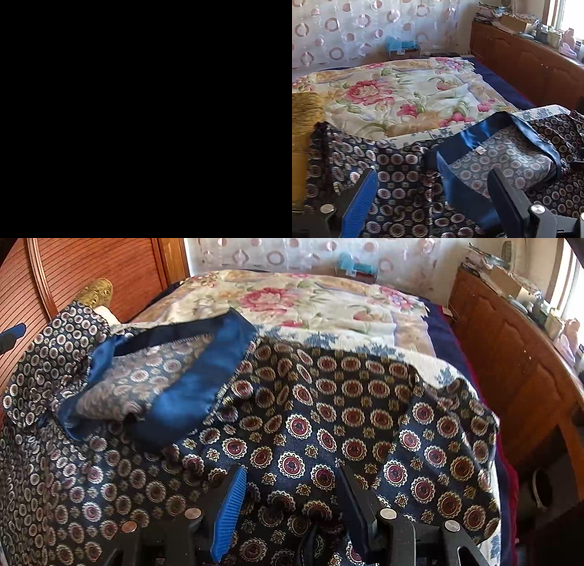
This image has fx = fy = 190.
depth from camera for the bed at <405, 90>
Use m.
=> 0.961 meters.
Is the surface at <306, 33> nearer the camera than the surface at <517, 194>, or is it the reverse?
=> The surface at <517, 194>.
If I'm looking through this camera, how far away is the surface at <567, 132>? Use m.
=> 0.341 meters.
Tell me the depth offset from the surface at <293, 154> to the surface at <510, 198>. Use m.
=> -0.080 meters.
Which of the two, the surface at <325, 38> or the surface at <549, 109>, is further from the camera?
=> The surface at <325, 38>.
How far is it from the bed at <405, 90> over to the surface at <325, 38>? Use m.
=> 1.215 meters.
